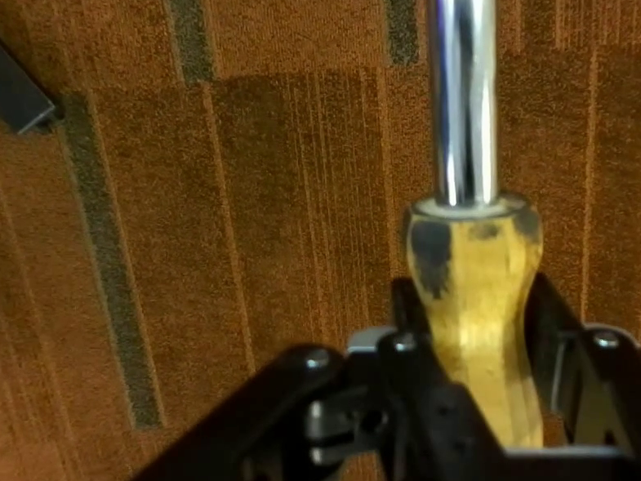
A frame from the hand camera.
<question>Is it more than 71 cm from the camera to the surface at [9, 272]? (yes/no)</question>
<answer>Yes.</answer>
<question>Estimate the camera's range to the surface at [285, 326]. Reply in plain English.</question>
<answer>The surface at [285, 326] has a depth from the camera of 109.0 cm.</answer>
<question>Let me know the depth of the surface at [281, 260]. Reply in plain English.</question>
<answer>Along the camera's viewing axis, the surface at [281, 260] is 104.8 cm out.</answer>
<question>Is the surface at [266, 358] set back farther from the camera than the surface at [558, 79]? (yes/no)</question>
<answer>Yes.</answer>
